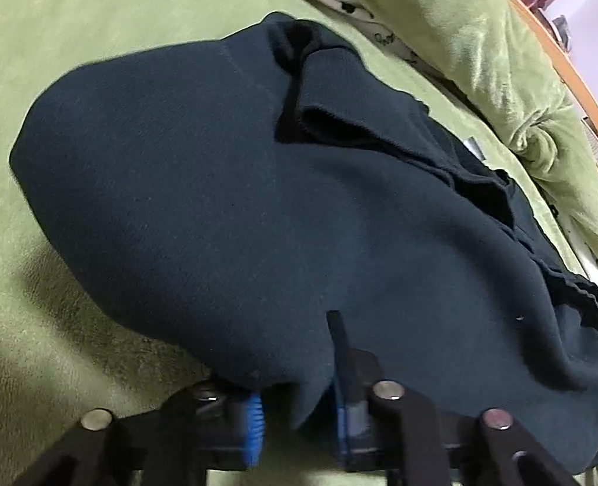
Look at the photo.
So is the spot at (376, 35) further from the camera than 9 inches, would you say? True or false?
true
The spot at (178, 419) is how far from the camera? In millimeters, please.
70 millimeters
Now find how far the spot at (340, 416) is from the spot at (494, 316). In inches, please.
6.2 inches
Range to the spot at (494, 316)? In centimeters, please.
18.9 centimeters
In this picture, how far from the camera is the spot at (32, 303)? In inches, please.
3.8 inches
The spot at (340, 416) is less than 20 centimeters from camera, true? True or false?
true
